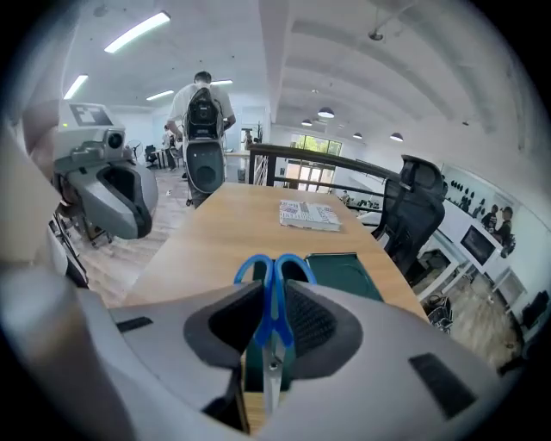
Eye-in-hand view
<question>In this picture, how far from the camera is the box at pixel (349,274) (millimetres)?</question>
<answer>~249 millimetres</answer>
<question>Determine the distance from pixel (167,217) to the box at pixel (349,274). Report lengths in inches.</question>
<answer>~94.2 inches</answer>
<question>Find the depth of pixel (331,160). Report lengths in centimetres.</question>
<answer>~89.6 centimetres</answer>
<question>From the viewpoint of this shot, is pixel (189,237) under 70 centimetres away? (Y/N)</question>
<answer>Y</answer>
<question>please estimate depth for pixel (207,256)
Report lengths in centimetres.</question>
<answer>~33.4 centimetres</answer>
